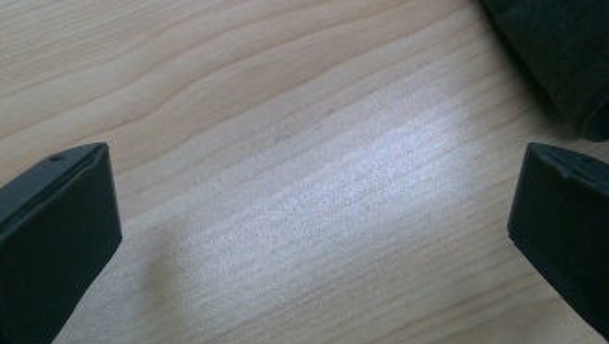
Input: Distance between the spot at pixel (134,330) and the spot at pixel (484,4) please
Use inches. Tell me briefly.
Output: ~6.5 in
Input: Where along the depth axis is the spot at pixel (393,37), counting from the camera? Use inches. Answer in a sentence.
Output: I'd estimate 5.7 in.
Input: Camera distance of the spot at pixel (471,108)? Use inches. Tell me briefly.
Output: 5.3 in or so.
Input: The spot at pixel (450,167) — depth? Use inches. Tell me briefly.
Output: Estimated at 5.1 in.
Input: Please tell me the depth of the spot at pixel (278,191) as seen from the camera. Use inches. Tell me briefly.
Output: About 4.9 in.
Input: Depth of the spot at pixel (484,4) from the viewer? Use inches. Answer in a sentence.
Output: The camera is 6.1 in from the spot at pixel (484,4).
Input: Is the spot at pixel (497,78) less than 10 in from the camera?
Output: yes
